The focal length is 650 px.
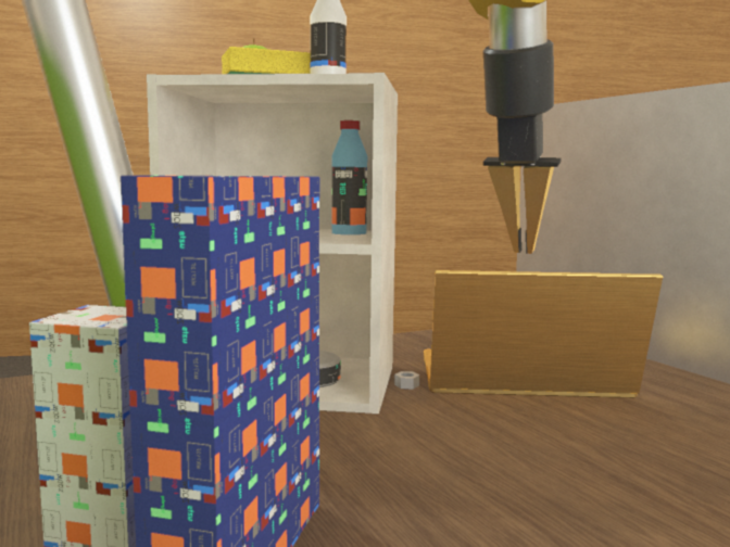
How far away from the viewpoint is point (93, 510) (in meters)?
0.49

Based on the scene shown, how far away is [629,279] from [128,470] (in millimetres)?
673

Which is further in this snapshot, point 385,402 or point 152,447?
point 385,402

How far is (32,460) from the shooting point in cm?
72.1

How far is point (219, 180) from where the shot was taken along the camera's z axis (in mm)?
397

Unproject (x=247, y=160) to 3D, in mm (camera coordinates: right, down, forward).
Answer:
(-192, -186, 1069)

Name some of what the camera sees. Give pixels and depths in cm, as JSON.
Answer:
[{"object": "laptop", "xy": [541, 333], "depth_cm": 91.4}, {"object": "box", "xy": [223, 357], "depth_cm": 41.3}, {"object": "bottle", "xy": [349, 182], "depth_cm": 96.8}, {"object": "nut", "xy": [406, 380], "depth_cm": 97.7}]

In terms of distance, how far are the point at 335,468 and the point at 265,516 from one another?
222mm

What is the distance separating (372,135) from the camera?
1037 mm

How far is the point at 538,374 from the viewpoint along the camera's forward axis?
0.94 meters

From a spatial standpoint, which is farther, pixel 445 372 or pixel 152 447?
pixel 445 372

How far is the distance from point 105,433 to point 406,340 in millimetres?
839

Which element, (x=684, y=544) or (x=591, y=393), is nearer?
(x=684, y=544)

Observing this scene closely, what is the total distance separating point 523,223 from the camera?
4.691ft

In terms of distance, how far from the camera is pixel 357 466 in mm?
718

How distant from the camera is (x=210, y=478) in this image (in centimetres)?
41.1

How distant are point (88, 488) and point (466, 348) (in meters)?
0.57

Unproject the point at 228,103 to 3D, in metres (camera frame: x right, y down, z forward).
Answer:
(-0.221, -0.275, 1.059)
